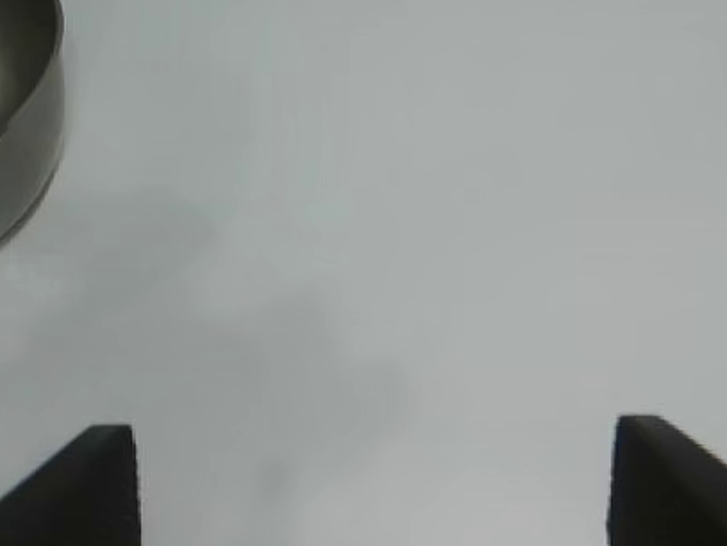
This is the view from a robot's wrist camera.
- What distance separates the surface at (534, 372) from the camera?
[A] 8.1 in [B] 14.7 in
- B
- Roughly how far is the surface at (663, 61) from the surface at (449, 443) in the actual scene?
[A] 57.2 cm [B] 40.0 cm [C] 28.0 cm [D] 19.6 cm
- C
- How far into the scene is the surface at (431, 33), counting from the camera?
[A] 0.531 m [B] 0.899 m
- A
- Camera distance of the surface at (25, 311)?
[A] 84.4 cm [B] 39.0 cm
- B
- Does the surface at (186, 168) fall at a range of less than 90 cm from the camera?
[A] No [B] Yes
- B
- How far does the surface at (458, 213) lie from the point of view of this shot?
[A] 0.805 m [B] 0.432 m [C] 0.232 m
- B
